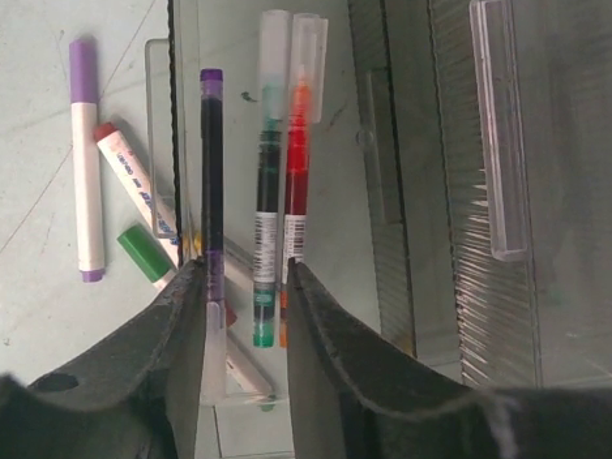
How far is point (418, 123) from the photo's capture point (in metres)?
0.22

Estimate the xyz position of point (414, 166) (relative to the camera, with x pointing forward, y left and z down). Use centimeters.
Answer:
(22.9, -4.2, -2.5)

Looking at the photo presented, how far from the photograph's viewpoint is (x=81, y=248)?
0.28 meters

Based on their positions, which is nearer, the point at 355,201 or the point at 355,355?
the point at 355,355

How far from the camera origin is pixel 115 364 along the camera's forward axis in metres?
0.08

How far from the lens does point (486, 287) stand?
6.75 inches

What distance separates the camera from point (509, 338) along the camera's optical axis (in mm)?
162

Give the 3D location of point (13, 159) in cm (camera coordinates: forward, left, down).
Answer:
(27.8, 15.2, -3.6)

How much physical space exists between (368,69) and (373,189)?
6.8 centimetres

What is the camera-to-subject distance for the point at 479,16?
0.15 metres

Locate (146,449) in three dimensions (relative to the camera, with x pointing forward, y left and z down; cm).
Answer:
(6.2, 1.8, 2.5)

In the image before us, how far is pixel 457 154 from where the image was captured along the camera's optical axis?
7.50 inches

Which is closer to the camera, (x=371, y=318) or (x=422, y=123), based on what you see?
(x=422, y=123)

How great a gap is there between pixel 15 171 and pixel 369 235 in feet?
0.63

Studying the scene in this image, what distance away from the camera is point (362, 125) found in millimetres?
305

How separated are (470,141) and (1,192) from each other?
23.2 cm

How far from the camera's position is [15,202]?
0.918 feet

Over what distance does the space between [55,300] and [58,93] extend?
0.358ft

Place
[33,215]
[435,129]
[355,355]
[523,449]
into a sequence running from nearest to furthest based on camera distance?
[523,449], [355,355], [435,129], [33,215]

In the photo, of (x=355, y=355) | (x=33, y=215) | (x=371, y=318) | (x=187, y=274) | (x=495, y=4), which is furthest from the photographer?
(x=371, y=318)

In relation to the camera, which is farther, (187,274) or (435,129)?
(435,129)

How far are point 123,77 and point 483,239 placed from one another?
0.20 m

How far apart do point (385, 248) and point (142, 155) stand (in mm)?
133
